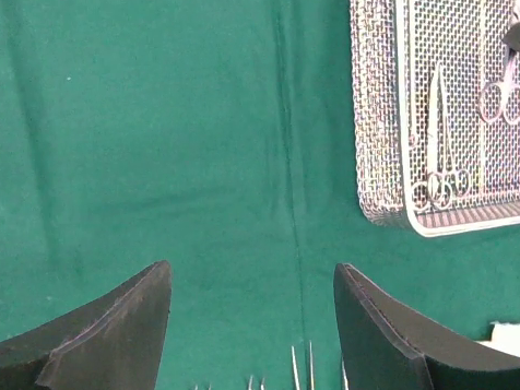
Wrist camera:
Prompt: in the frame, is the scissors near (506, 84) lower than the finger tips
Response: No.

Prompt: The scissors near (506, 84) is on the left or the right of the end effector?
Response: Right.

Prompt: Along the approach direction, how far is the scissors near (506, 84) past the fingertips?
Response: 31.2cm.

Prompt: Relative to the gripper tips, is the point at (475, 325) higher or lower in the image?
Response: Lower.

